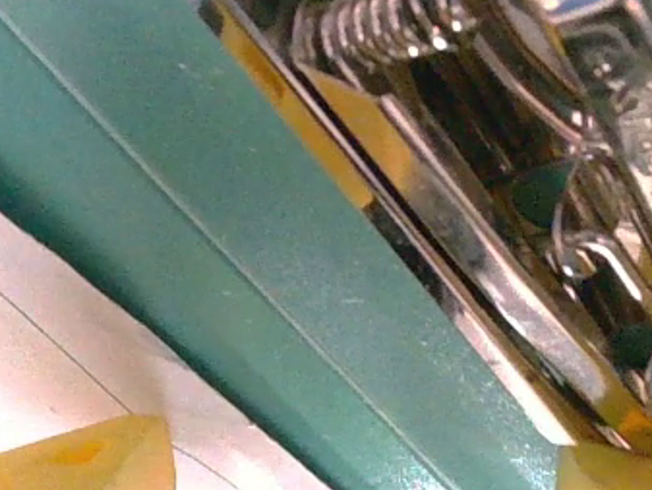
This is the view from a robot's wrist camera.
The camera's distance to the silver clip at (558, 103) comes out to 2.3 inches.
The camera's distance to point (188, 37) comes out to 2.5 inches.
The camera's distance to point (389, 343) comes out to 3.3 inches.
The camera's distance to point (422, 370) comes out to 3.4 inches.
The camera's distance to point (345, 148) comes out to 2.6 inches.
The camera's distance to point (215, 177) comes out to 2.9 inches.
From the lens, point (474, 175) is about 2.6 inches away.
